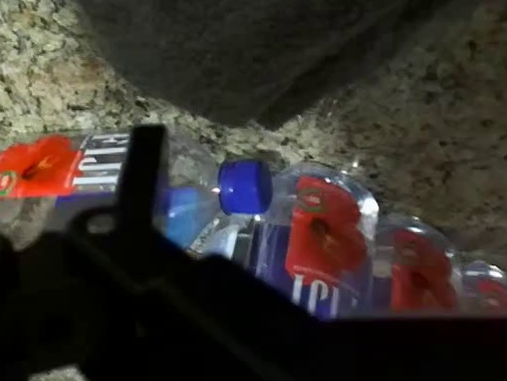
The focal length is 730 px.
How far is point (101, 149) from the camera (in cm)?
42.6
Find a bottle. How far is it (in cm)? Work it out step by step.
Position in the image: (315, 234)
Edge pixels: (260, 224), (369, 255)
Apparent size = √((369 − 260)² + (255 − 224)²) = 113 px
Actual size ≈ 6.3 cm
Distance = focal length × actual size ÷ apparent size = 730 × 6.3 ÷ 113 = 40.7 cm
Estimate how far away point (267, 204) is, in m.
0.413
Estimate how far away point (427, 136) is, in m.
0.399
